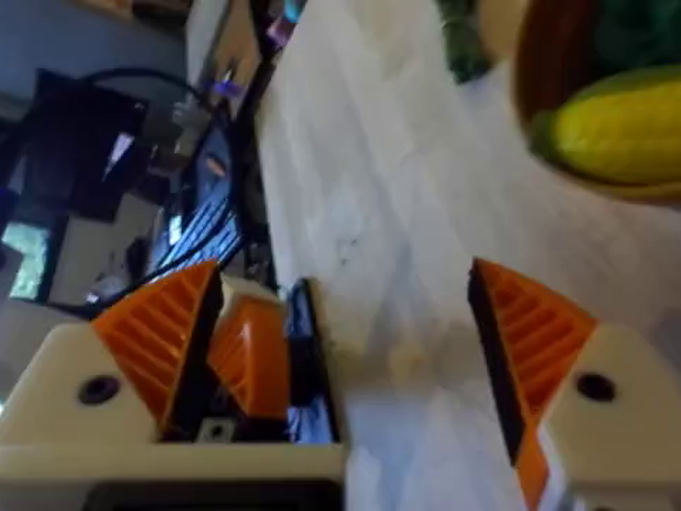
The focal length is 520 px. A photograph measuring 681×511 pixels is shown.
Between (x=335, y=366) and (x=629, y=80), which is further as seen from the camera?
(x=335, y=366)

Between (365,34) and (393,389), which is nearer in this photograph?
(393,389)

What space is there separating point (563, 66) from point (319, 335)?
0.361m

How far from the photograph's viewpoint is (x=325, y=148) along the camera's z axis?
23.79 inches

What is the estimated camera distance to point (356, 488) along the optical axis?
1.364 feet

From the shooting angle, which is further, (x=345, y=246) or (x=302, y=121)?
(x=302, y=121)

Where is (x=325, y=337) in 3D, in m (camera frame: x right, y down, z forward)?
(-0.015, 0.080, 0.510)

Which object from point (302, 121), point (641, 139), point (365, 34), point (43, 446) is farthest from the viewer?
point (302, 121)

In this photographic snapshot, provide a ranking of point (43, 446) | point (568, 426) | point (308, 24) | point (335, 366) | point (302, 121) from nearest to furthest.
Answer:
point (568, 426)
point (43, 446)
point (335, 366)
point (302, 121)
point (308, 24)

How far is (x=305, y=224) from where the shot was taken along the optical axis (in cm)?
61.2

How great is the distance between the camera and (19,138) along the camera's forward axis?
29.2 centimetres

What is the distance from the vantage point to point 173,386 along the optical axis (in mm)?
152

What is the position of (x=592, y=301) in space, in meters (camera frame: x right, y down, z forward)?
(0.130, 0.024, 0.270)

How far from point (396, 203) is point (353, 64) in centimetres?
22.1

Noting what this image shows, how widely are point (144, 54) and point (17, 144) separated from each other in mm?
3100

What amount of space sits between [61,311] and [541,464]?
0.302 meters

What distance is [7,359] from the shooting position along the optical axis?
294 millimetres

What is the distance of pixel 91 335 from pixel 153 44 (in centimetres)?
332.4

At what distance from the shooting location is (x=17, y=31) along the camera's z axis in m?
2.708

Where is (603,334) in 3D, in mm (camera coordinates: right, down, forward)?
(54, 16, 107)

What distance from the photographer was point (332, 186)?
568mm

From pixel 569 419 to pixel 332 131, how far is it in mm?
541

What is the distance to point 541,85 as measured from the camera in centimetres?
21.4
